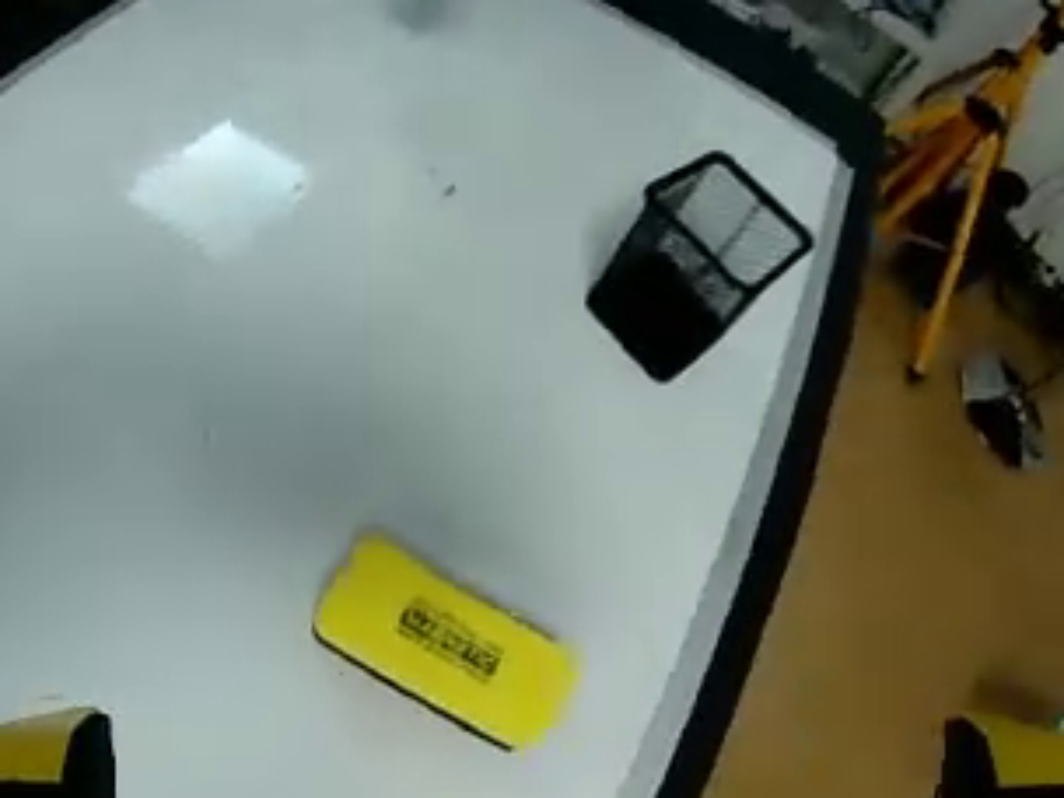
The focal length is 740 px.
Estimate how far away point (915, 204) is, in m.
1.84
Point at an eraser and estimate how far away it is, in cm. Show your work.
Pixel: (446, 642)
Edge pixels: (329, 576), (560, 714)
Span in the image = √((560 - 329)² + (714 - 576)²) = 269 px
True span ≈ 11.4 cm
Distance = focal length · true span / span in the image = 740 · 11.4 / 269 = 31.4 cm
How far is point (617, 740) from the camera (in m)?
0.32
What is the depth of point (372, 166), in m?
0.44
